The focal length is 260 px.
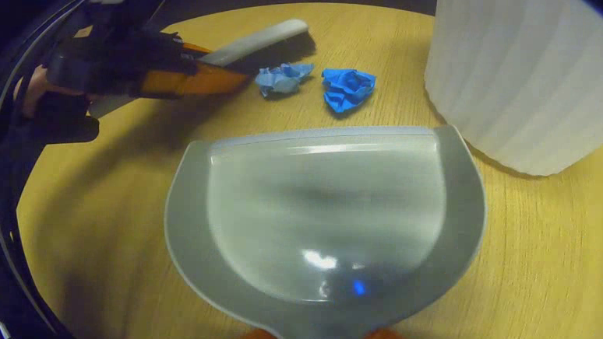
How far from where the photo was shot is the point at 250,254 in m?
0.153

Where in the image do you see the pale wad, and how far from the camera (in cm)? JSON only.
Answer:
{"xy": [283, 76], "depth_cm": 21.7}

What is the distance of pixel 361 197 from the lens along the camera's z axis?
15.8 centimetres

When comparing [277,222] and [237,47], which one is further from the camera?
[237,47]

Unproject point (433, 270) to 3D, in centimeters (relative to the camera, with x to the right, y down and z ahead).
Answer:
(7.5, 6.3, 11.5)

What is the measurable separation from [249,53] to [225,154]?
0.130 metres

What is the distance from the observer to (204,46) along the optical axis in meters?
0.351

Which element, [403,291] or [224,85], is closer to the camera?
[403,291]

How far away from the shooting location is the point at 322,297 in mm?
129

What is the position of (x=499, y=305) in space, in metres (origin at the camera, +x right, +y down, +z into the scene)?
(0.136, 0.099, 0.104)

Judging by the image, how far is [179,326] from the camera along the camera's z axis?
0.138 meters

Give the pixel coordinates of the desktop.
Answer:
[562,275]

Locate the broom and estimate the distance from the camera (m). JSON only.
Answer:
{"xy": [258, 43], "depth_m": 0.228}

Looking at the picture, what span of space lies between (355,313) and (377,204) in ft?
0.257

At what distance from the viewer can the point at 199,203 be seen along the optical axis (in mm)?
171

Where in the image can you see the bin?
(532, 57)

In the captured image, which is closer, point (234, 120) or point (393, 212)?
point (393, 212)

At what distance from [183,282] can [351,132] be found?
182mm

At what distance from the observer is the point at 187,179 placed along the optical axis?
0.560 ft

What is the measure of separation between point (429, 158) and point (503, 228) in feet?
0.276

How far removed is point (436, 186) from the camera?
0.150m

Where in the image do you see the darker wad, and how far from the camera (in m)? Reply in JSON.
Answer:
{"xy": [347, 89], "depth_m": 0.196}
